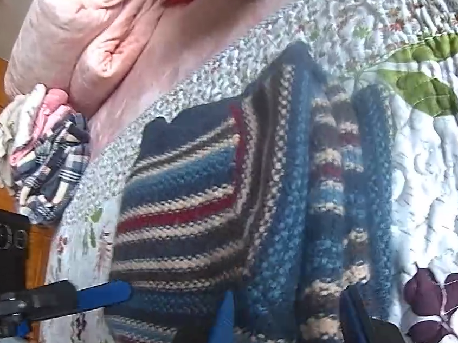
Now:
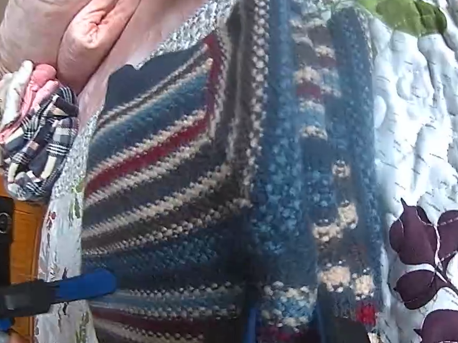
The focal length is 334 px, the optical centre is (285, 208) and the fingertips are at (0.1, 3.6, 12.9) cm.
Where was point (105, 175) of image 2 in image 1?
[136, 221]
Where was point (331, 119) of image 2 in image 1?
[352, 192]
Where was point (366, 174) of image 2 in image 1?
[383, 240]
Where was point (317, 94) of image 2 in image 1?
[338, 173]
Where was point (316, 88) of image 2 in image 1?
[336, 169]
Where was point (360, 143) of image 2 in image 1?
[378, 213]
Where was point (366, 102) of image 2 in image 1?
[385, 177]
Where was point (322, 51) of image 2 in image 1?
[347, 127]
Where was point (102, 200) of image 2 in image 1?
[130, 242]
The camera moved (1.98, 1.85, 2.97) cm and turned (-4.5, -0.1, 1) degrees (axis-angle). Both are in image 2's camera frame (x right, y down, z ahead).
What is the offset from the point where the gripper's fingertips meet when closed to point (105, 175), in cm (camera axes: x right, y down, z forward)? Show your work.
In image 1: (136, 221)
Lens distortion: too large to triangulate
Estimated depth: about 23.3 cm
Right of the camera: about -14.1 cm
Down from the camera: about -2.6 cm
From the fingertips = (right, down, depth) - fingertips = (-14.1, -2.6, 23.3) - (0.1, 3.6, 12.9) = (-14.2, -6.2, 10.4) cm
Would closing now pinch that exact spot? no
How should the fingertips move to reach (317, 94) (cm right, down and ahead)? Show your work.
In image 1: (338, 173)
Lens distortion: too large to triangulate
Estimated depth: about 13.7 cm
Right of the camera: about 1.4 cm
Down from the camera: about -4.9 cm
From the fingertips = (right, down, depth) - fingertips = (1.4, -4.9, 13.7) - (0.1, 3.6, 12.9) = (1.3, -8.5, 0.8) cm
Would closing now pinch that exact spot? no
